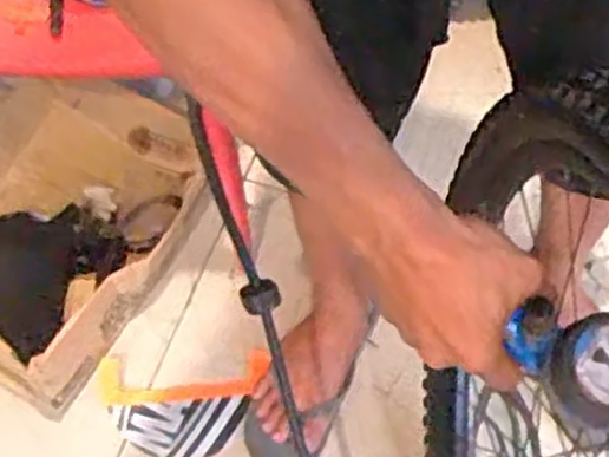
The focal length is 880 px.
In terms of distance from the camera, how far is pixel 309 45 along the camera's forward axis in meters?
0.428

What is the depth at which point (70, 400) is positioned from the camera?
1.107 meters

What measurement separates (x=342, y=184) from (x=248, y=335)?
0.724 m

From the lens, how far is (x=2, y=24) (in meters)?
0.849

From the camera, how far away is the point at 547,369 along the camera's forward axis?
0.495 m

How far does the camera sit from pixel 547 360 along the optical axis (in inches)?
19.62

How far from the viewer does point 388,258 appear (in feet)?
1.601

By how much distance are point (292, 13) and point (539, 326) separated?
0.224m

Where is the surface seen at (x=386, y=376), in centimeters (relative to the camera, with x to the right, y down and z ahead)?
(10.8, 19.2, 113.3)

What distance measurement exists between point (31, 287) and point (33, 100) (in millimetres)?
297

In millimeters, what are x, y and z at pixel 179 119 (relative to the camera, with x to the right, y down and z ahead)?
(-167, -146, 1206)

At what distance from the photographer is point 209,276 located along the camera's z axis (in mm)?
1213

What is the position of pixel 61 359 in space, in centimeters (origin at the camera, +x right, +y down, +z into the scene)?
(-28.5, 15.6, 104.8)

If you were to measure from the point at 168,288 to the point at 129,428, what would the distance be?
0.640 ft

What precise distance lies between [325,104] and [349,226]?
0.079 metres

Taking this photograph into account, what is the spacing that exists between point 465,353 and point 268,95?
18.9 centimetres

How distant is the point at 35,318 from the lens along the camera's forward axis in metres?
1.155

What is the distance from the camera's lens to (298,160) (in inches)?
18.15
